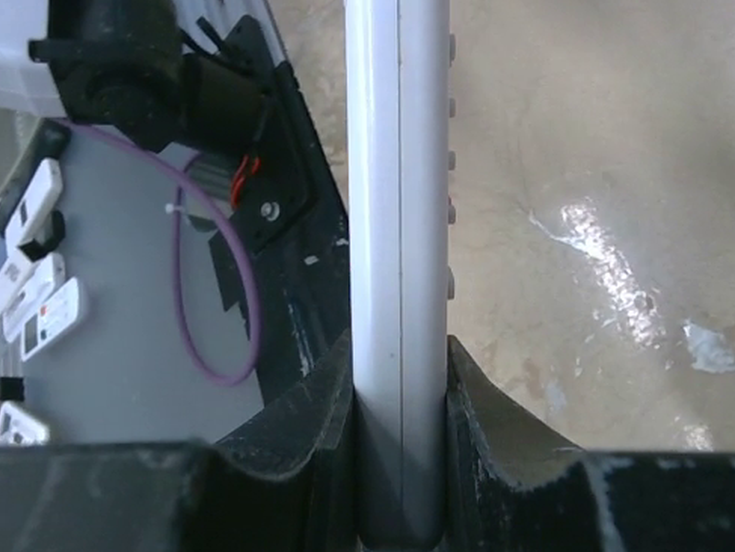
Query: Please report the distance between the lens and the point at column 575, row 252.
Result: 0.267 meters
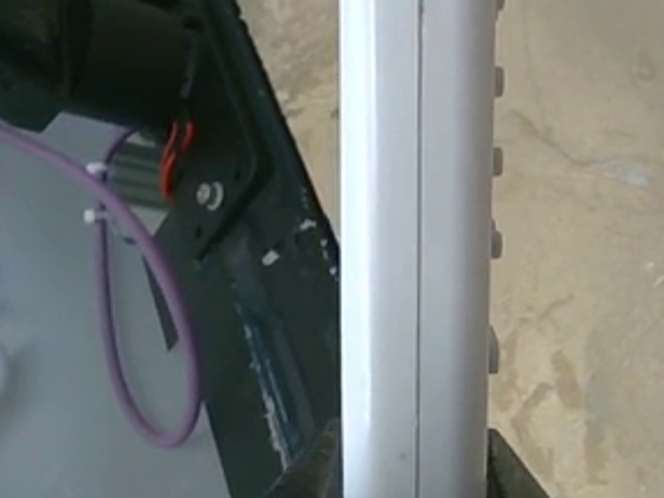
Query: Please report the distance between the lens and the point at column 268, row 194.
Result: 0.420 meters
